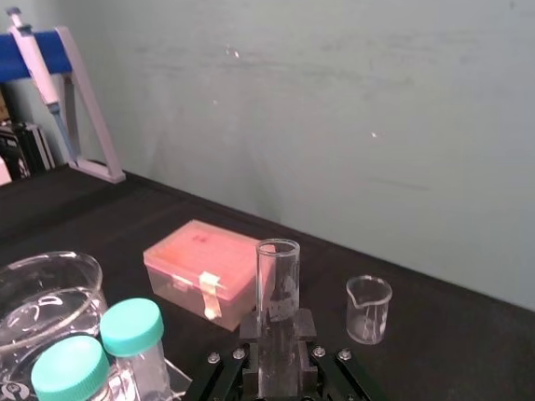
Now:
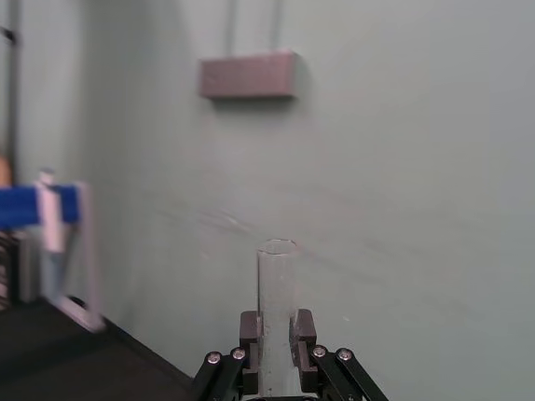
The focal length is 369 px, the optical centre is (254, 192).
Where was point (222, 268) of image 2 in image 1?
[234, 110]
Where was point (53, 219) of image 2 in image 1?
[40, 68]
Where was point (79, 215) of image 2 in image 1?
[68, 63]
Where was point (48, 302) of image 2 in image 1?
[68, 167]
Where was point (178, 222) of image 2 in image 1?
[179, 72]
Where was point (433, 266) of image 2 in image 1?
[466, 50]
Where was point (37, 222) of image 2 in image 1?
[26, 76]
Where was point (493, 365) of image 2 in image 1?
[530, 144]
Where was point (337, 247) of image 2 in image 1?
[355, 56]
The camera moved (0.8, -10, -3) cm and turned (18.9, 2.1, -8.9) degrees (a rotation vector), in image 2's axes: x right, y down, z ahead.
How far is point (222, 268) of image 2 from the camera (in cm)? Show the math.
In image 1: (234, 110)
Lens distortion: small
Corrected for the turn = (234, 110) rotated by (-18.9, -2.1, 8.9) degrees = (224, 230)
Disparity in y = 230 − 268 = -38 px
Pixels from centre = 230 − 192 = 38 px
Depth = (focal length × move down − pixels from centre × move ahead) ÷ disparity = (369 × (-10) − 38 × (-3)) ÷ (-38) = (-3690 − (-114)) ÷ (-38) = -3576 ÷ (-38) = 94.1 cm
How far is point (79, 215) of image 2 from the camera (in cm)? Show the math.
In image 1: (68, 63)
Lens distortion: small
Corrected for the turn = (68, 63) rotated by (-18.9, -2.1, 8.9) degrees = (76, 162)
Disparity in y = 162 − 215 = -53 px
Pixels from centre = 162 − 192 = -30 px
Depth = (focal length × move down − pixels from centre × move ahead) ÷ disparity = (369 × (-10) − (-30) × (-3)) ÷ (-53) = (-3690 − 90) ÷ (-53) = -3780 ÷ (-53) = 71.3 cm
